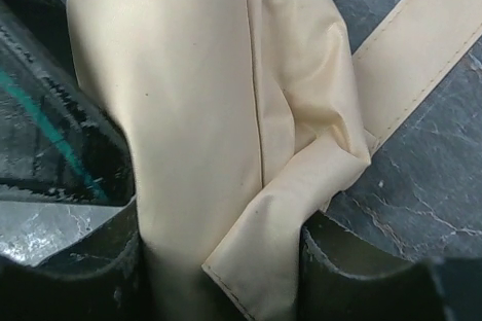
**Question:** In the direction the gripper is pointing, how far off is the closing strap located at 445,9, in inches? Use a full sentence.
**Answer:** The approach depth from the fingertips to the closing strap located at 445,9 is about 1.9 in.

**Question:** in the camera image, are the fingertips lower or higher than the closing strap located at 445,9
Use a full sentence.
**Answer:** The fingertips are lower in the camera image.

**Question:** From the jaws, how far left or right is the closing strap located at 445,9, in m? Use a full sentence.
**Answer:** To line the gripper up with the closing strap located at 445,9, it needs to move 0.083 m right.

